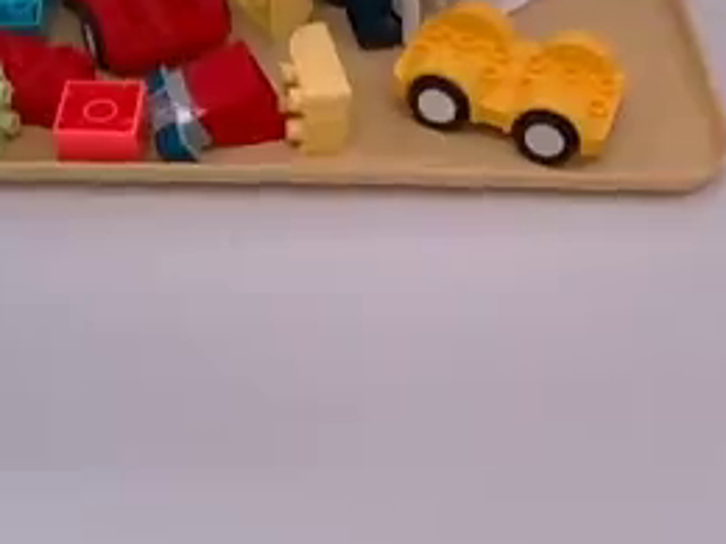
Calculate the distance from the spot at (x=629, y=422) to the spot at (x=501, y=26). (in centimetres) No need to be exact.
~19 cm.
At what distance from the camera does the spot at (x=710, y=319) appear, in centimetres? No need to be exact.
~41 cm.
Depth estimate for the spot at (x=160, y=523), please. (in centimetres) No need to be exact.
~35 cm.
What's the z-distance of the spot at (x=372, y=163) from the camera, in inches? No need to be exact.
~18 in.
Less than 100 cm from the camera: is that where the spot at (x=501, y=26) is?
Yes.
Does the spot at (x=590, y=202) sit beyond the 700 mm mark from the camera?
No.
